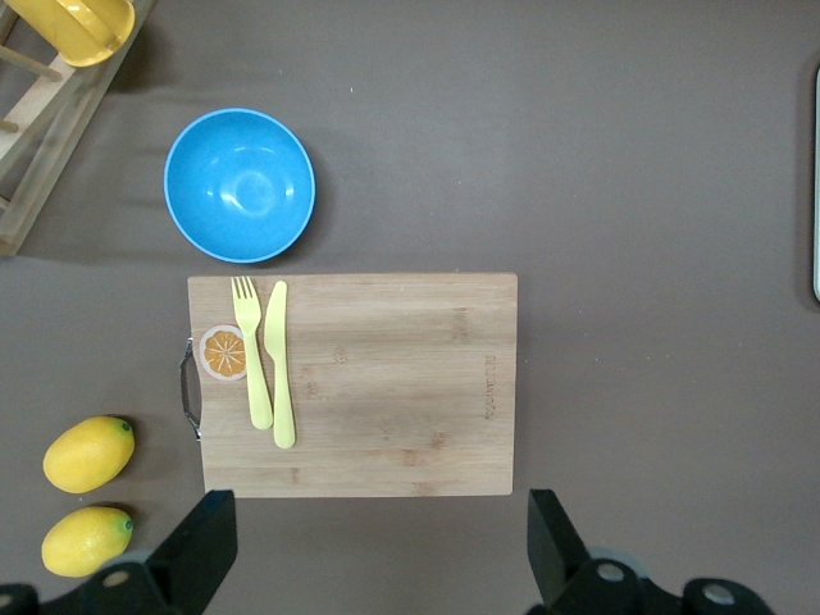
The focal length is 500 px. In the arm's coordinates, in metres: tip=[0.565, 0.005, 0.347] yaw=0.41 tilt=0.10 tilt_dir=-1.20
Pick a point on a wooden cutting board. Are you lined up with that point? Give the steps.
Wooden cutting board: at (402, 358)
Where the gripper would land: (405, 313)
Error right in the picture ≈ -0.003 m
Error up in the picture ≈ -0.045 m
Picture right, in the arm's axes = (cos(yaw), sin(yaw)) = (cos(0.41), sin(0.41)) = (0.917, 0.399)
Picture up, in the arm's axes = (-sin(yaw), cos(yaw)) = (-0.399, 0.917)
Move = error right · picture right + error up · picture up = -0.003 · (0.917, 0.399) + (-0.045) · (-0.399, 0.917) = (0.015, -0.042) m
Goal = tip + move = (0.565, 0.005) + (0.015, -0.042) = (0.580, -0.037) m
Distance to move = √(0.015² + (-0.042)²) = 0.045 m
Lined up (within 0.02 m)? 0.045 ≥ 0.02, so no
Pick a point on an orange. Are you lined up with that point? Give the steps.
Orange: at (221, 345)
Where the gripper would land: (405, 313)
Error right in the picture ≈ -0.185 m
Error up in the picture ≈ -0.027 m
Picture right, in the arm's axes = (cos(yaw), sin(yaw)) = (cos(0.41), sin(0.41)) = (0.917, 0.399)
Picture up, in the arm's axes = (-sin(yaw), cos(yaw)) = (-0.399, 0.917)
Move = error right · picture right + error up · picture up = -0.185 · (0.917, 0.399) + (-0.027) · (-0.399, 0.917) = (-0.159, -0.099) m
Goal = tip + move = (0.565, 0.005) + (-0.159, -0.099) = (0.406, -0.094) m
Distance to move = √((-0.159)² + (-0.099)²) = 0.187 m
Lined up (within 0.02 m)? 0.187 ≥ 0.02, so no
